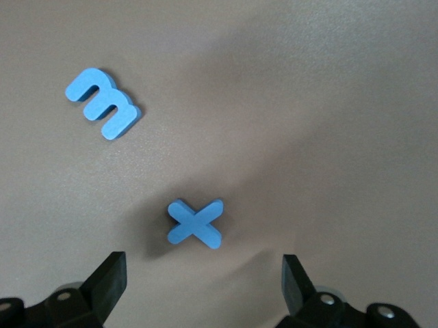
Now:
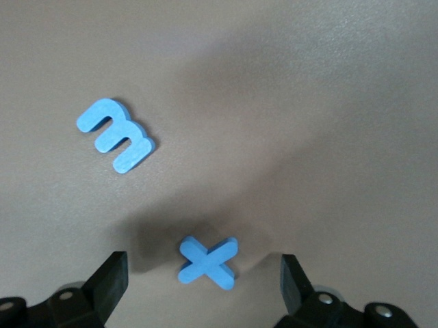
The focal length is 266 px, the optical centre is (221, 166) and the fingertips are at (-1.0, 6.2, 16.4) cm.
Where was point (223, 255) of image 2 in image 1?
[209, 215]
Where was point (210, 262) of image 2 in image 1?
[197, 222]
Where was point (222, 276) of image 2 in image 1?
[209, 236]
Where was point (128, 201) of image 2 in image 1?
[118, 167]
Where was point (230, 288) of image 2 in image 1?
[217, 247]
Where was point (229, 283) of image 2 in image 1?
[216, 242]
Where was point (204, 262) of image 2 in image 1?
[192, 222]
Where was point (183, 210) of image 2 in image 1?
[171, 175]
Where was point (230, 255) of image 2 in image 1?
[215, 215]
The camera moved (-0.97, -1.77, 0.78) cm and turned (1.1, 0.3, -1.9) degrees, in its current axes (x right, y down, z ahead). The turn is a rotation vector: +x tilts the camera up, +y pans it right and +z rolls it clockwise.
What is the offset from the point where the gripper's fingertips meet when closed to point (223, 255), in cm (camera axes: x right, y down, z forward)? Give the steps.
Same point in image 1: (209, 215)
Lens distortion: small
With the camera's turn undone = (209, 215) rotated by (-1.1, -0.3, 1.9) degrees = (206, 220)
Disparity in y = 220 - 255 = -35 px
Pixels from centre = 220 - 166 = 54 px
Depth = (focal length * move down - pixels from centre * move ahead) / disparity = (266 * (-1.77) - 54 * 0.78) / (-35) = (-470.82 - 42.12) / (-35) = -512.94 / (-35) = 14.7 cm
Right of the camera = (x - centre x) * depth / focal length = (223 - 221) * 14.7 / 266 = 0.1 cm
Down from the camera = (y - centre y) * depth / focal length = (255 - 166) * 14.7 / 266 = 4.9 cm
From the fingertips = (right, down, depth) - fingertips = (0.1, 4.9, 14.7) - (-1.0, 6.2, 16.4) = (1.1, -1.3, -1.7) cm
If I closed now, would that point be between the fingertips? maybe
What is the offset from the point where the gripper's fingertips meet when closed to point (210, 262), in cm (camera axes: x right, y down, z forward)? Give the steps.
Same point in image 1: (197, 222)
Lens distortion: small
With the camera's turn undone = (197, 222) rotated by (-1.1, -0.3, 1.9) degrees = (194, 227)
Disparity in y = 227 - 262 = -35 px
Pixels from centre = 227 - 166 = 61 px
Depth = (focal length * move down - pixels from centre * move ahead) / disparity = (266 * (-1.77) - 61 * 0.78) / (-35) = (-470.82 - 47.58) / (-35) = -518.4 / (-35) = 14.8 cm
Right of the camera = (x - centre x) * depth / focal length = (210 - 221) * 14.8 / 266 = -0.6 cm
Down from the camera = (y - centre y) * depth / focal length = (262 - 166) * 14.8 / 266 = 5.3 cm
From the fingertips = (right, down, depth) - fingertips = (-0.6, 5.3, 14.8) - (-1.0, 6.2, 16.4) = (0.4, -0.9, -1.6) cm
If I closed now, would that point be between the fingertips? yes
